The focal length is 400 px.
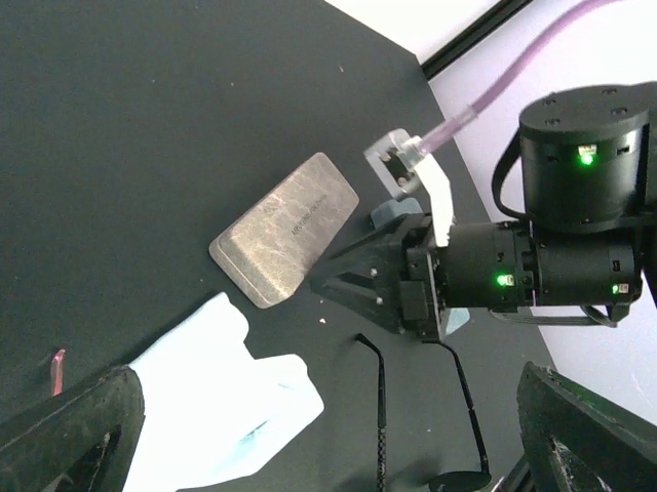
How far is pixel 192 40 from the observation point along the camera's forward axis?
37.9cm

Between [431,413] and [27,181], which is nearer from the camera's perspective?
[27,181]

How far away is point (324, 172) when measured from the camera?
381 millimetres

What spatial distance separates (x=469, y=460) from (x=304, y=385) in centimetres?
23.4

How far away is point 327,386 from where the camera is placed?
32.8 centimetres

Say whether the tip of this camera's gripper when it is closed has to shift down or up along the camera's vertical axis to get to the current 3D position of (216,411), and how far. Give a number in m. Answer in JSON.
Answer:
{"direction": "down", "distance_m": 0.068}

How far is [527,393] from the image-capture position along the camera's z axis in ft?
0.30

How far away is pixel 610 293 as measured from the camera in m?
0.22

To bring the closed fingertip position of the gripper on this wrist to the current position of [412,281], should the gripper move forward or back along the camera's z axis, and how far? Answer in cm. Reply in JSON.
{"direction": "forward", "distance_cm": 14.3}

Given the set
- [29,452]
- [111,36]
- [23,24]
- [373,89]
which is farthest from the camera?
[373,89]

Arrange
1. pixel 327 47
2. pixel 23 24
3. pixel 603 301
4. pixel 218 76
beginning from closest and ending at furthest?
pixel 603 301 → pixel 23 24 → pixel 218 76 → pixel 327 47

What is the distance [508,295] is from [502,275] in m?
0.01

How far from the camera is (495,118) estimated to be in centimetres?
80.0

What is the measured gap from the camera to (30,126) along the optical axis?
0.809 feet

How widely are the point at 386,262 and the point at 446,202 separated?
2.06 inches

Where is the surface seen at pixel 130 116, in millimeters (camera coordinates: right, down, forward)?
(-148, -99, 300)

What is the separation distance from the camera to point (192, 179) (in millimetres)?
316

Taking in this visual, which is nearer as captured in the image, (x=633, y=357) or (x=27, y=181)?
(x=27, y=181)

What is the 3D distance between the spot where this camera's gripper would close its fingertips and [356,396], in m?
0.27

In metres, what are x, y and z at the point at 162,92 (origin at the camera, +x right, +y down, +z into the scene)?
(-0.137, -0.129, 0.330)

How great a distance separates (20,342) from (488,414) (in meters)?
0.47

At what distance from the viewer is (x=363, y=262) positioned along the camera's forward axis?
264 millimetres

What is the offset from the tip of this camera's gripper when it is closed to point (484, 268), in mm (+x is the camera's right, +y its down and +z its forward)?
(92, -22, 146)

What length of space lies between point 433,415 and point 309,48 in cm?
47.0

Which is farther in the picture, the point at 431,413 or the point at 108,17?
the point at 431,413

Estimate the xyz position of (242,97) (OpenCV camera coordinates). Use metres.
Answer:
(-0.085, -0.149, 0.397)

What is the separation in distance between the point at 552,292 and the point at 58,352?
0.27 m
